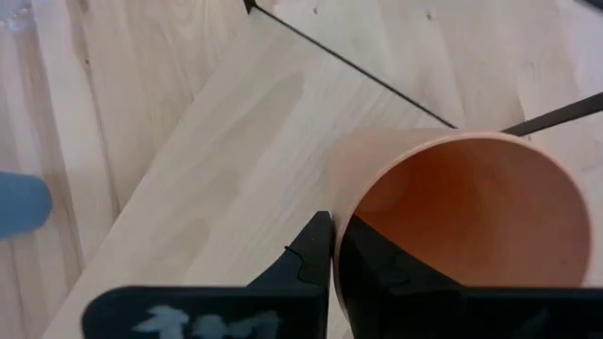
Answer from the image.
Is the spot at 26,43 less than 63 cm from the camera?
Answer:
Yes
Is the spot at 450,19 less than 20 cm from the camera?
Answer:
No
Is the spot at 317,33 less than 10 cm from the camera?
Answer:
No
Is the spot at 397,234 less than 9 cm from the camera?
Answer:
No
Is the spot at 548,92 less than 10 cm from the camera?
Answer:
No
